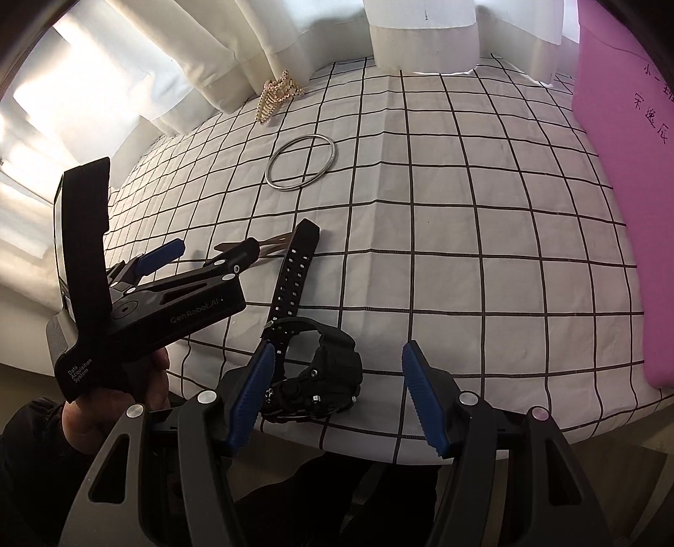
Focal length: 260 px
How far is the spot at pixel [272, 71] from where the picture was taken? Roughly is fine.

0.24 metres

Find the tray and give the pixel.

no tray in view

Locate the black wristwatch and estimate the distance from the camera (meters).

[319, 370], 0.11 metres

